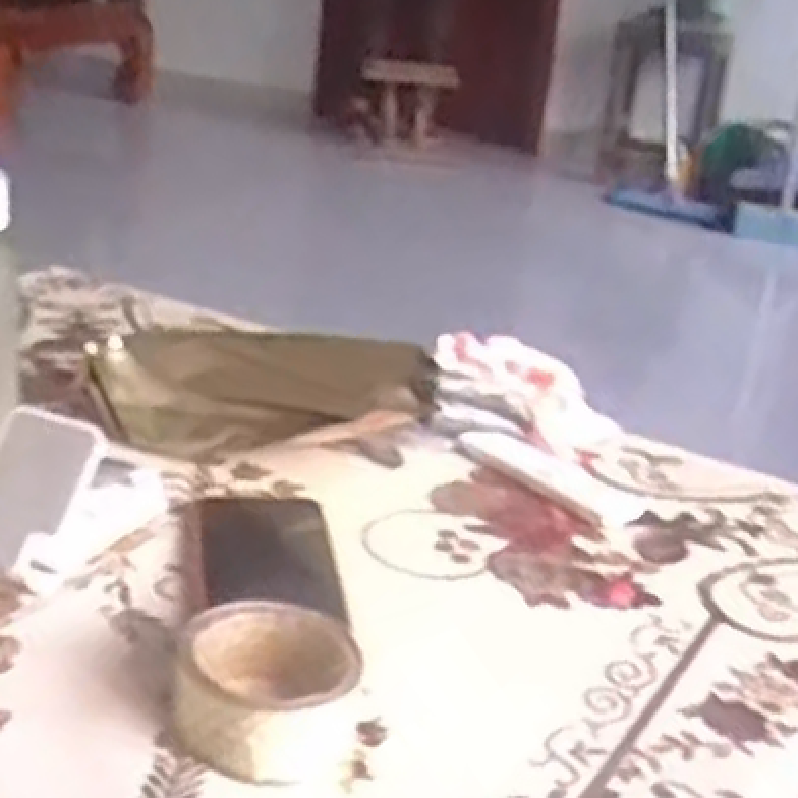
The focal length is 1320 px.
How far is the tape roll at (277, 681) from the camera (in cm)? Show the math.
Edge pixels: (171, 679), (360, 679)
Physical size ≈ 9.0 cm
Apparent size = 360 - 171 = 189 px
Depth = focal length · physical size / apparent size = 1320 · 9.0 / 189 = 62.9 cm
